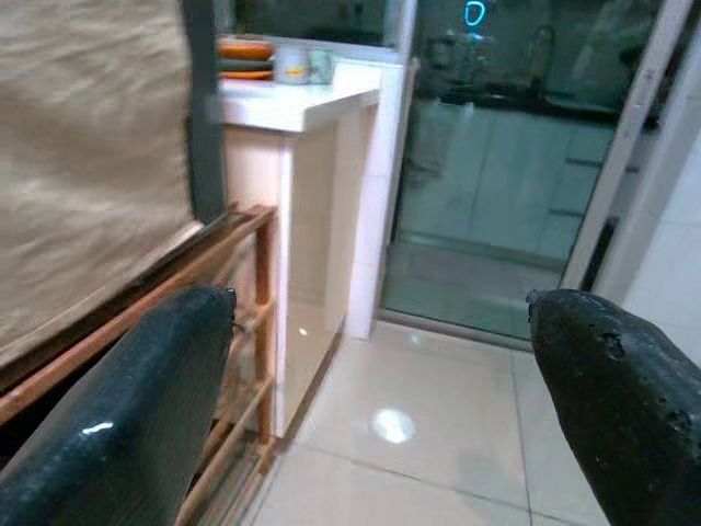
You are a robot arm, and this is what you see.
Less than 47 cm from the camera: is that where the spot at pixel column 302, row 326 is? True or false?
false
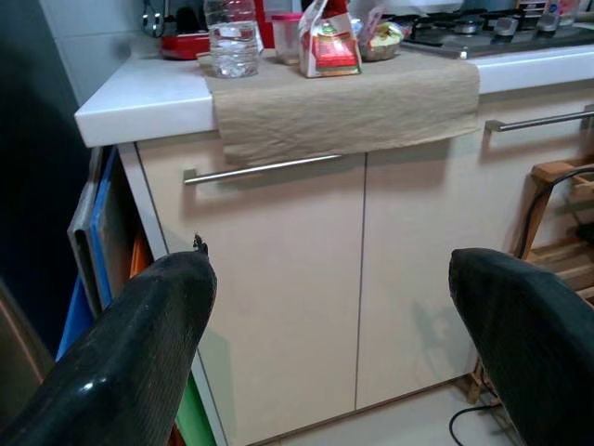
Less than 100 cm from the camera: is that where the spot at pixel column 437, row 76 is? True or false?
true
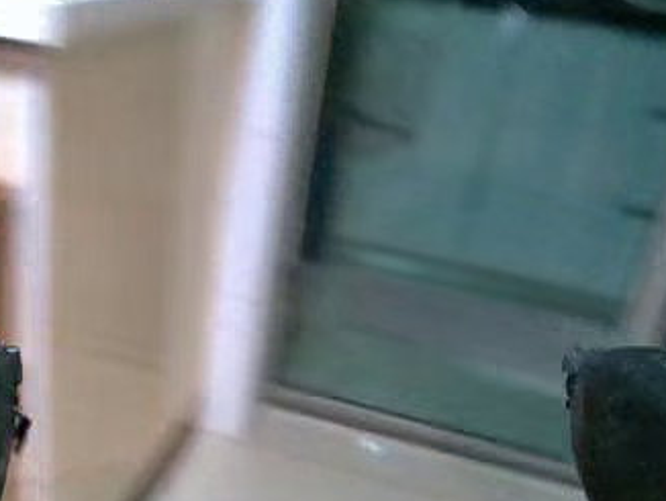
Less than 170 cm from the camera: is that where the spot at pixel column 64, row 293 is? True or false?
true
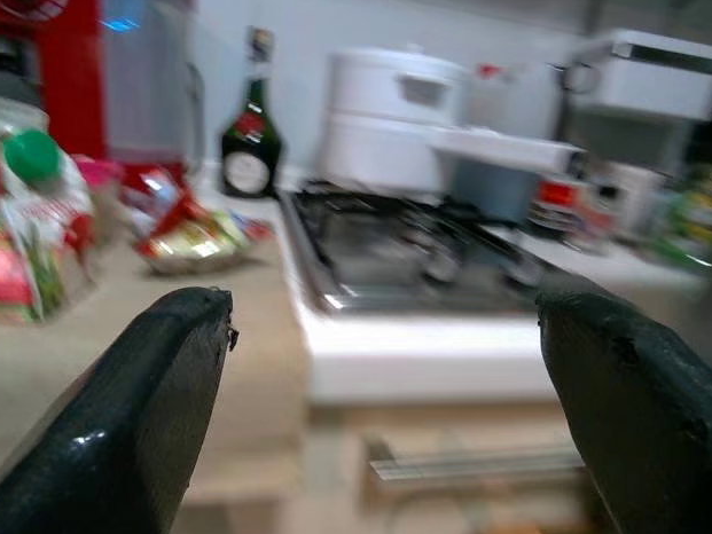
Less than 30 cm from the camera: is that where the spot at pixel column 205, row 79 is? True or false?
false
